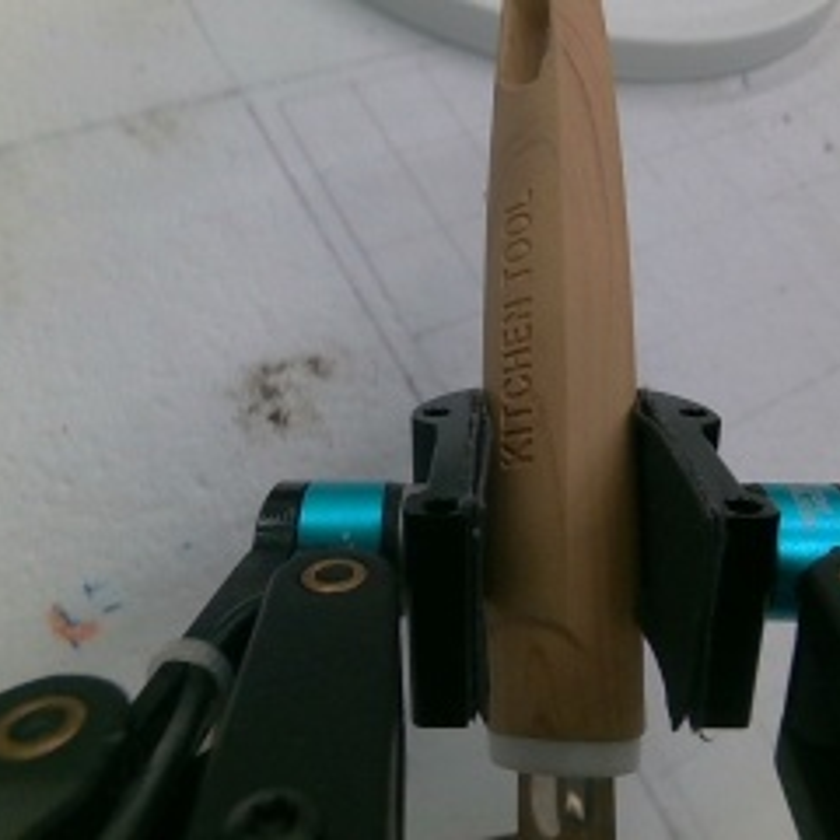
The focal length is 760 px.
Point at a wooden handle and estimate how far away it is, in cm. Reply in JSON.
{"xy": [561, 341], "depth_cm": 9.6}
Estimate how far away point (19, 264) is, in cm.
15.4
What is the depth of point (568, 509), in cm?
9.2
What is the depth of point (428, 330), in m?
0.165
